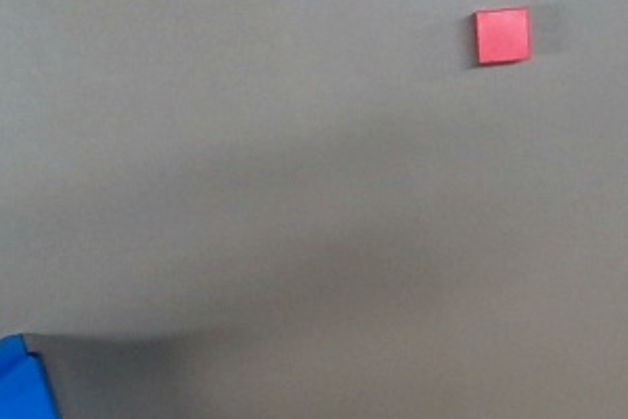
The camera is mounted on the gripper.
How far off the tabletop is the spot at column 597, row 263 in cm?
0.0 cm

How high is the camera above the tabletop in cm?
58.6 cm

